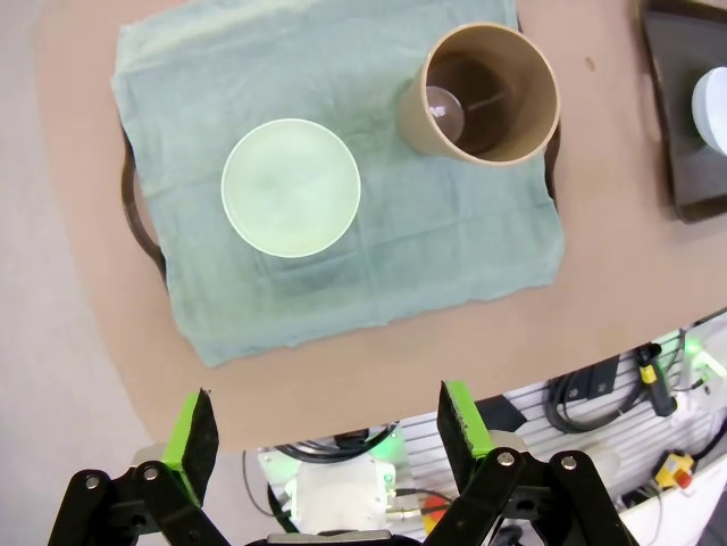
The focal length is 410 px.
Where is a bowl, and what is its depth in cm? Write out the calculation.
Pixel: (291, 181)
Edges: (291, 118), (291, 257)
Size in pixels = 257 - 118 = 139 px
True size: about 11.6 cm
Depth = focal length * true size / size in pixels = 410 * 11.6 / 139 = 34.2 cm
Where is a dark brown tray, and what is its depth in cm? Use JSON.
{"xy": [667, 25], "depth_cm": 33.8}
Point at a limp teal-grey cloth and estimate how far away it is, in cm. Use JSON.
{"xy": [448, 232], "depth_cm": 39.1}
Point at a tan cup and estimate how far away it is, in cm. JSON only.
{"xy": [495, 79], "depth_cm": 27.4}
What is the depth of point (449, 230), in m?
0.391
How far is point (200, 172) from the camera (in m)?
0.367
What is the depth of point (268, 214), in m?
0.350
